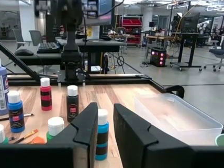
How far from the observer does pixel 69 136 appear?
62mm

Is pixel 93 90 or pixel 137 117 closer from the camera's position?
pixel 137 117

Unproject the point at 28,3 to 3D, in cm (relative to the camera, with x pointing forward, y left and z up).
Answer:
(420.8, 221.7, 213.4)

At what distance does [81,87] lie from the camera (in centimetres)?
74.1

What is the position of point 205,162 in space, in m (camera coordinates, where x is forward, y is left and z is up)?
(0.039, -0.020, -0.017)

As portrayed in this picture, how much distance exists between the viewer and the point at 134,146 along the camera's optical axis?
7.2cm

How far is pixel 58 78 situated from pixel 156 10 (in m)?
5.243

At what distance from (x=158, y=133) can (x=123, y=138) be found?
21 millimetres

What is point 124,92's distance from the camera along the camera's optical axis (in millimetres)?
714

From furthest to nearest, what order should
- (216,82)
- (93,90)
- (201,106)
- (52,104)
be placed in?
(216,82), (201,106), (93,90), (52,104)

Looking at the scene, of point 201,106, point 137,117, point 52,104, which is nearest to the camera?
point 137,117

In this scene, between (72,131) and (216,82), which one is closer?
(72,131)

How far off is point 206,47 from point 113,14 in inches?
236.38

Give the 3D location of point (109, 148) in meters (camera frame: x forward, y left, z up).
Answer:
(0.372, 0.006, -0.141)

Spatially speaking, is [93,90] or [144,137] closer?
[144,137]

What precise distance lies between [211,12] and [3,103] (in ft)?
20.466

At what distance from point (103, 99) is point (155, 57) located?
14.692ft

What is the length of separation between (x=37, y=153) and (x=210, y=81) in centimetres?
447.1

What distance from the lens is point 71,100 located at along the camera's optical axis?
1.436 ft

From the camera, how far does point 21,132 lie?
402mm

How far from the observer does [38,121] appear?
0.456 meters

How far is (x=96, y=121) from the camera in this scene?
8.4 cm

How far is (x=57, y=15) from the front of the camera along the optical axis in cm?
45.8
